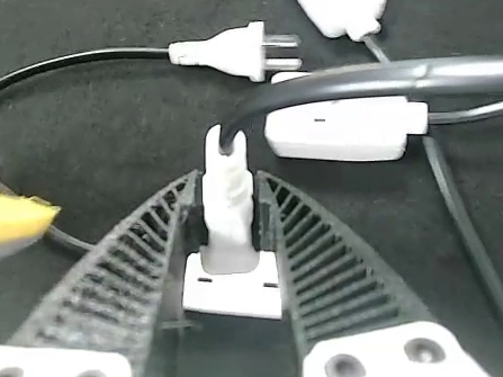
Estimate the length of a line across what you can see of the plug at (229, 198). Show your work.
Actual size ≈ 1.2 cm
Edge pixels: (202, 201), (253, 197)
Apparent size = √((253 − 202)² + (201 − 197)²) = 51 px
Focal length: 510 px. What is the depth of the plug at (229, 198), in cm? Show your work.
Depth = focal length × actual size ÷ apparent size = 510 × 1.2 ÷ 51 = 12.0 cm
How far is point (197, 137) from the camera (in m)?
0.214
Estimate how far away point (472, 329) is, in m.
0.171
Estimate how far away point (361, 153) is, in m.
0.191
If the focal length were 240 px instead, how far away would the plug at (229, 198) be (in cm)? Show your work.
Depth = focal length × actual size ÷ apparent size = 240 × 1.2 ÷ 51 = 5.6 cm
